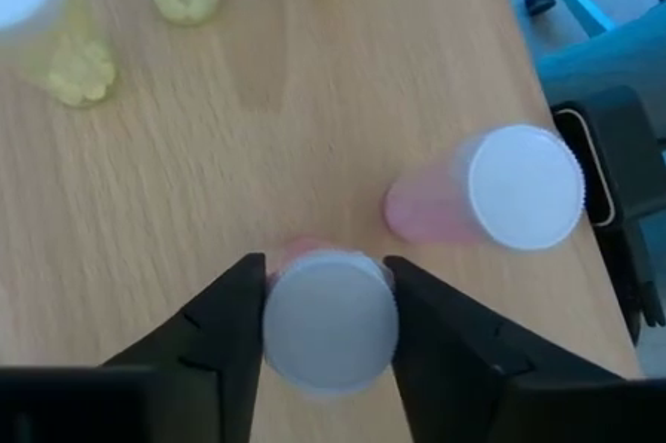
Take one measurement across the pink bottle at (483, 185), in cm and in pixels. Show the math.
True size ≈ 2.2 cm
Opposite edges: (483, 134), (483, 240)
Apparent size = 240 - 134 = 106 px
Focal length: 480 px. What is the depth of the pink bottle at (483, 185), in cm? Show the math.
Distance = focal length × true size / apparent size = 480 × 2.2 / 106 = 10.0 cm
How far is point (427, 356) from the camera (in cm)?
7.9
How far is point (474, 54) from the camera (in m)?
0.168
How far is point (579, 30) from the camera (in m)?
1.165
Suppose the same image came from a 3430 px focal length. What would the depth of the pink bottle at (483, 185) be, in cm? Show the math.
Distance = focal length × true size / apparent size = 3430 × 2.2 / 106 = 71.2 cm
